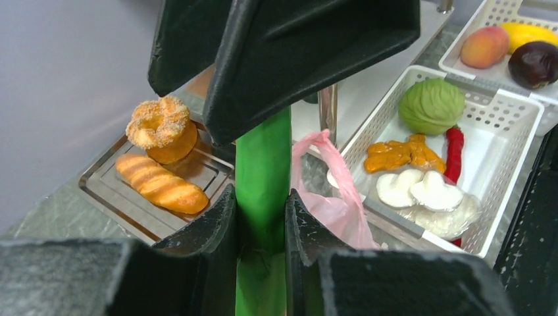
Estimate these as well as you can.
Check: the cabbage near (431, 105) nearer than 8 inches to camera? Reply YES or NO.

NO

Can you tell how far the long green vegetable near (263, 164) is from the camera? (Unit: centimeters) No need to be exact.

11 centimeters

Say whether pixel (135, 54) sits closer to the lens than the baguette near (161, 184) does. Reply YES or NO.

NO

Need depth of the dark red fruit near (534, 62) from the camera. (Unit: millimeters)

510 millimeters

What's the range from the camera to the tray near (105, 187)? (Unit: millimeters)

556 millimeters

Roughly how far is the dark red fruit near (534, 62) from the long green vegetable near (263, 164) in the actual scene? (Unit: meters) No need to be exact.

0.64 meters

